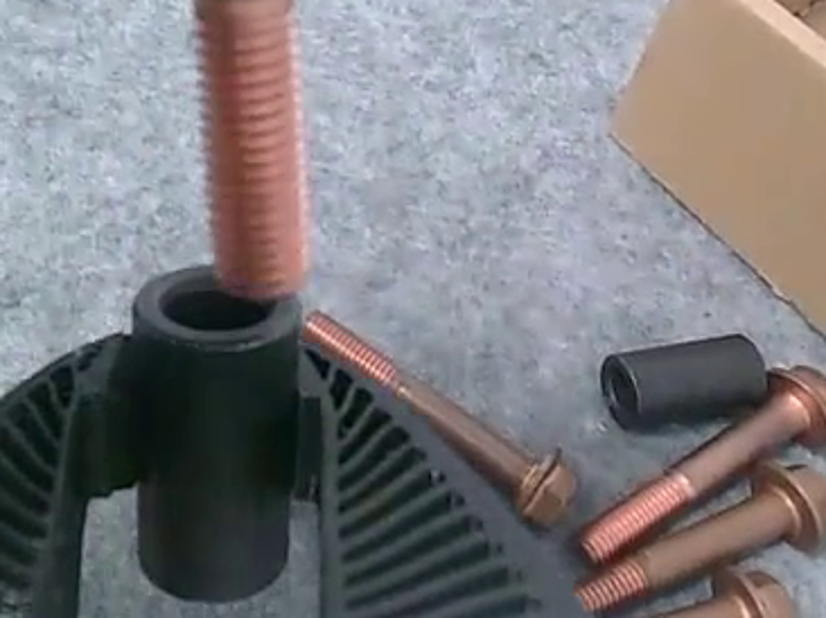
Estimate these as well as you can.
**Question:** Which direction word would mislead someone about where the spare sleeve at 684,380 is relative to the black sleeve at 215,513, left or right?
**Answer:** left

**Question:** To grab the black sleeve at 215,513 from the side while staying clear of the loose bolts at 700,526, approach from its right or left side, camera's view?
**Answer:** left

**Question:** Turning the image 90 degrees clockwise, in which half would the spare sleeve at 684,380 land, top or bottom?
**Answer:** bottom

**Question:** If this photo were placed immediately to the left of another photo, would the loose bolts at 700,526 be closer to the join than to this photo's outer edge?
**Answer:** yes

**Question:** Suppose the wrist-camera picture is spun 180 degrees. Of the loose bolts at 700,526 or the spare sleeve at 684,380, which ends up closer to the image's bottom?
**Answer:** the spare sleeve

